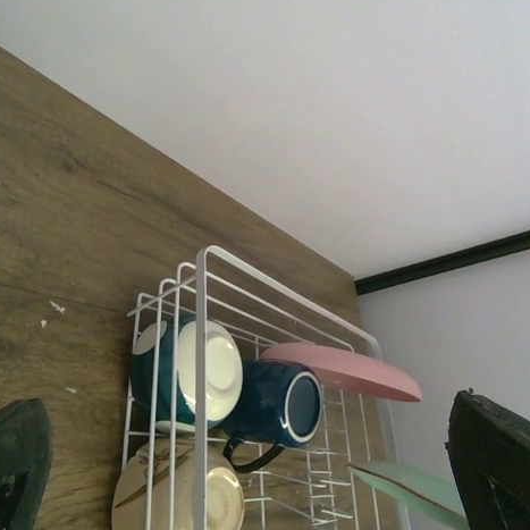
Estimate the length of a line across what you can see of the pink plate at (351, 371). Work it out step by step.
True size ≈ 17.6 cm
Opposite edges: (267, 349), (419, 389)
Size in pixels = √((419 − 267)² + (389 − 349)²) = 157 px
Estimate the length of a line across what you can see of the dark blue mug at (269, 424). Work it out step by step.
True size ≈ 11.4 cm
Opposite edges: (253, 470), (291, 363)
Size in pixels = √((291 − 253)² + (470 − 363)²) = 114 px
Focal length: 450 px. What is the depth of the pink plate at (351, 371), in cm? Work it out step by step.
Distance from the camera = focal length × true size / size in pixels = 450 × 17.6 / 157 = 50.4 cm
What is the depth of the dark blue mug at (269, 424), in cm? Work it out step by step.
Distance from the camera = focal length × true size / size in pixels = 450 × 11.4 / 114 = 45.0 cm
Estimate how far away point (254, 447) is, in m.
0.54
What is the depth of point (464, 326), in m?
0.91
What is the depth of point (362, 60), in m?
0.46
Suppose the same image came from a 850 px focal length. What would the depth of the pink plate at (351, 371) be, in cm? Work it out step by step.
Distance from the camera = focal length × true size / size in pixels = 850 × 17.6 / 157 = 95.3 cm
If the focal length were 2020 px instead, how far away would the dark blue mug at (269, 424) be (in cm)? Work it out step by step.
Distance from the camera = focal length × true size / size in pixels = 2020 × 11.4 / 114 = 202.0 cm
